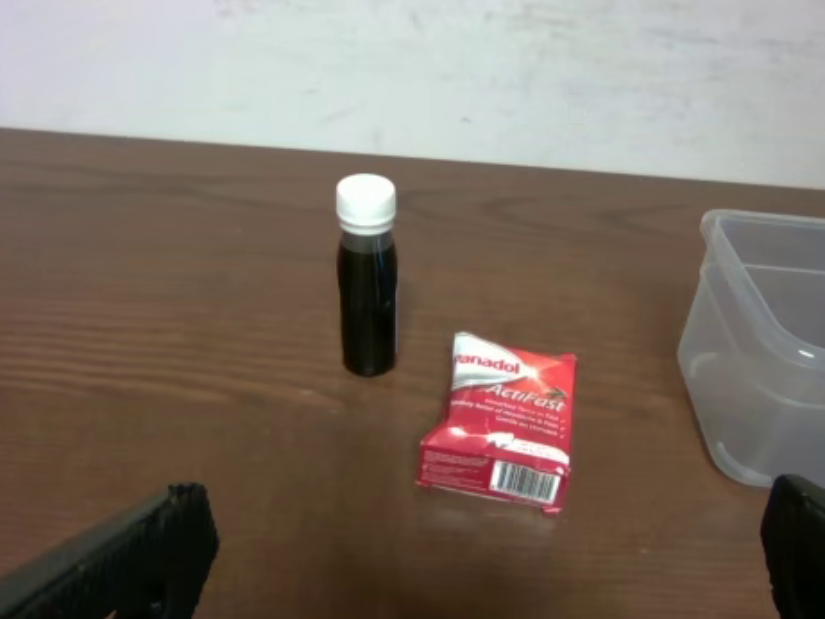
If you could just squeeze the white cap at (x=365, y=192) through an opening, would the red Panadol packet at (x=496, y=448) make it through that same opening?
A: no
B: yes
A: no
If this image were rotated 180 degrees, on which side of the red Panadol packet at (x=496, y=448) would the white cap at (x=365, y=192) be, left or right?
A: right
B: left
A: right
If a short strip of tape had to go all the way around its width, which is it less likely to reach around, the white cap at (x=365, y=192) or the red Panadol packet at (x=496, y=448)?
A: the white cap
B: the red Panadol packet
B: the red Panadol packet
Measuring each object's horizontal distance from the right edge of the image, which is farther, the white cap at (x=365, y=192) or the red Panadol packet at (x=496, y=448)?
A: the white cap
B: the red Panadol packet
A: the white cap
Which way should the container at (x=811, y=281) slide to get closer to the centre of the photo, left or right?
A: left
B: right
A: left
